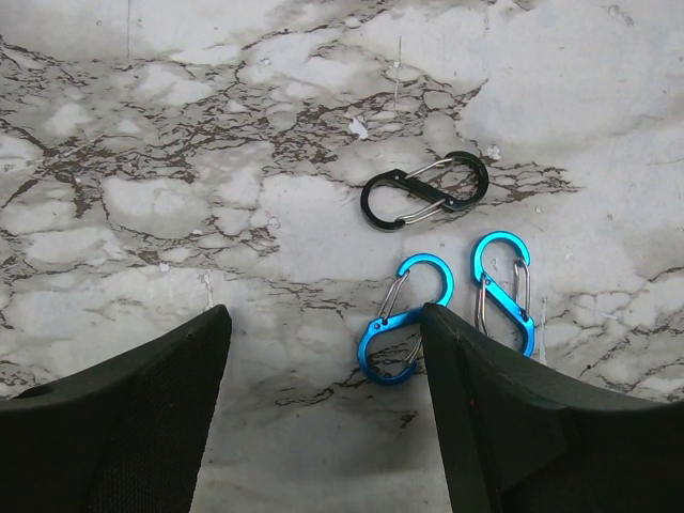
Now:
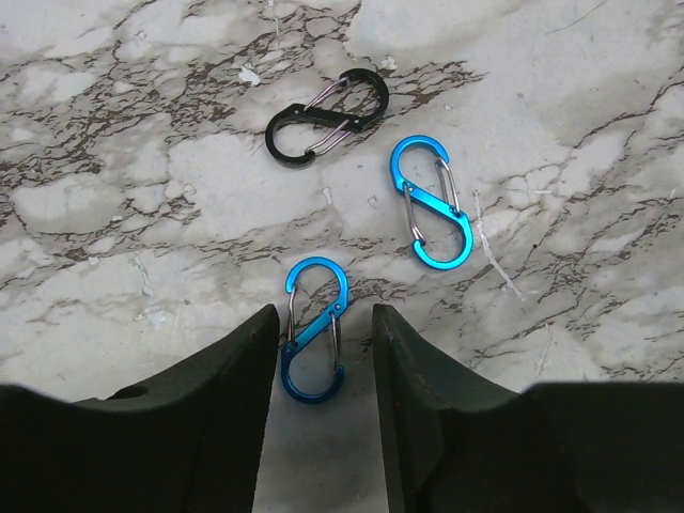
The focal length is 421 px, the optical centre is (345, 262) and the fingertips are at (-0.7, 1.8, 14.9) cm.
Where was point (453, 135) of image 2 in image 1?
[537, 238]
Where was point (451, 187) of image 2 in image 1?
[525, 289]
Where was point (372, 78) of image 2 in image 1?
[476, 164]
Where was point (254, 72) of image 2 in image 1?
[364, 126]
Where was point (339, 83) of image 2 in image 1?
[444, 162]
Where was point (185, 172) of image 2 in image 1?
[274, 205]
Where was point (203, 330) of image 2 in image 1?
[252, 364]
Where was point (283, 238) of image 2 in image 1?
[352, 296]
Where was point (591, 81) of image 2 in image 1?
[680, 221]
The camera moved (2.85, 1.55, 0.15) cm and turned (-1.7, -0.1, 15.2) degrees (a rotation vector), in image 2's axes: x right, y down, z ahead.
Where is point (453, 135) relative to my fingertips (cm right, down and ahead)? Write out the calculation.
In image 1: (537, 238)
Lens distortion: small
Corrected for the turn = (537, 238) rotated by (1.7, 0.1, -15.2) degrees = (524, 176)
Shift in x = 524 − 453 = 71 px
Pixels from centre = 524 − 345 = 179 px
Depth = (focal length × move right − pixels from centre × move ahead) ÷ shift = (421 × 2.85 − 179 × 0.15) ÷ 71 = (1199.85 − 26.85) ÷ 71 = 1173 ÷ 71 = 16.5 cm
Right of the camera = (x − centre x) × depth ÷ focal length = (453 − 345) × 16.5 ÷ 421 = 4.2 cm
Down from the camera = (y − centre y) × depth ÷ focal length = (135 − 262) × 16.5 ÷ 421 = -5.0 cm
From the fingertips = (right, down, depth) − fingertips = (4.2, -5.0, 16.5) − (-0.7, 1.8, 14.9) = (4.9, -6.8, 1.6) cm
Would the fingertips close on that exact spot? no
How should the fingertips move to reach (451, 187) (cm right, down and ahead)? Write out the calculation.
In image 1: (525, 289)
Lens distortion: small
Corrected for the turn = (525, 289) rotated by (1.7, 0.1, -15.2) degrees = (525, 228)
Shift in x = 525 − 451 = 74 px
Pixels from centre = 525 − 345 = 180 px
Depth = (focal length × move right − pixels from centre × move ahead) ÷ shift = (421 × 2.85 − 180 × 0.15) ÷ 74 = (1199.85 − 27) ÷ 74 = 1172.85 ÷ 74 = 15.8 cm
Right of the camera = (x − centre x) × depth ÷ focal length = (451 − 345) × 15.8 ÷ 421 = 4.0 cm
Down from the camera = (y − centre y) × depth ÷ focal length = (187 − 262) × 15.8 ÷ 421 = -2.8 cm
From the fingertips = (right, down, depth) − fingertips = (4.0, -2.8, 15.8) − (-0.7, 1.8, 14.9) = (4.7, -4.6, 0.9) cm
Would the fingertips close on that exact spot? no
